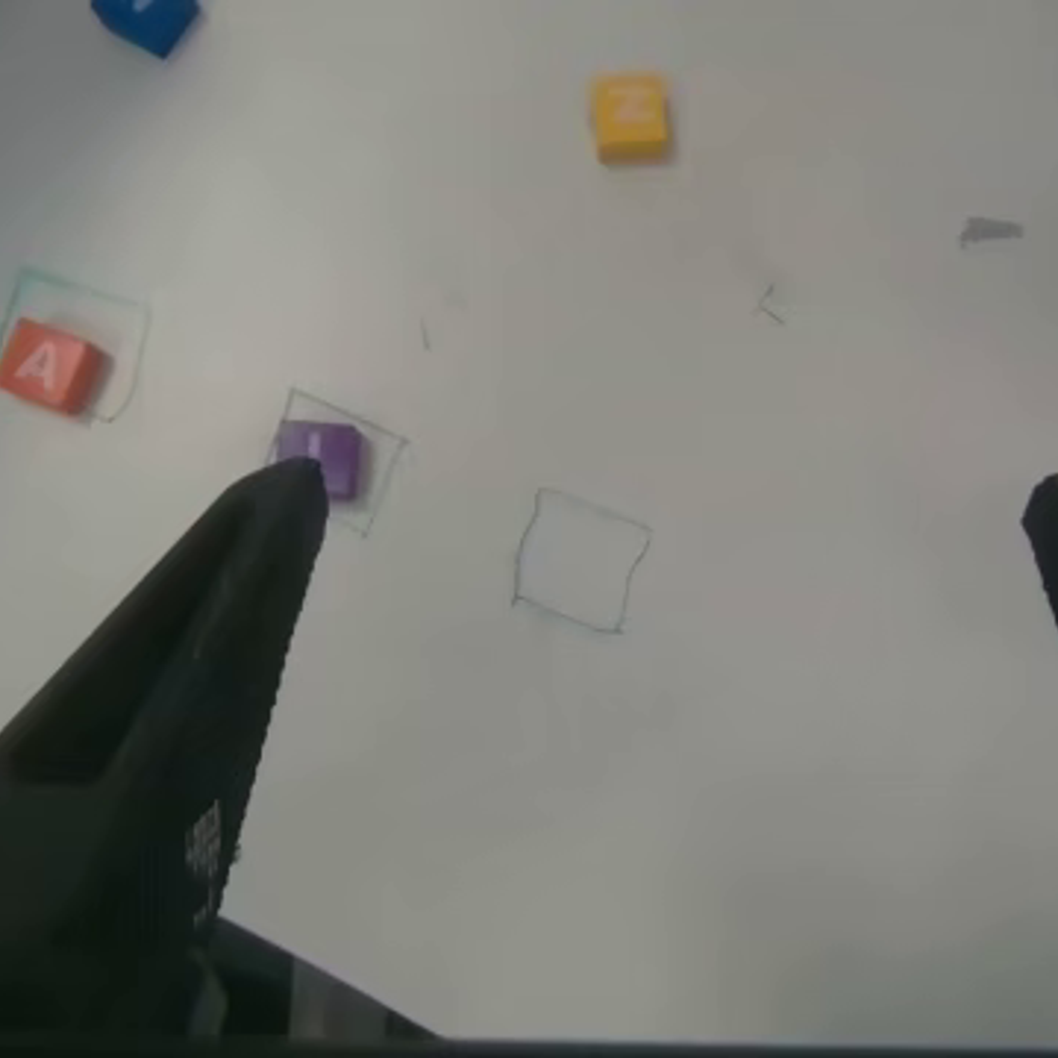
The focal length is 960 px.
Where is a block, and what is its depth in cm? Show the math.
Pixel: (630, 92)
Edges: (626, 73), (635, 161)
Size in the image = √((635 − 626)² + (161 − 73)²) = 88 px
Real size ≈ 3.6 cm
Depth = focal length × real size / size in the image = 960 × 3.6 / 88 = 39.3 cm
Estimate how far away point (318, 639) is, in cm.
39.0
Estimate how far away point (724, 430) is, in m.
0.408
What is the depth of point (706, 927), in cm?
39.0
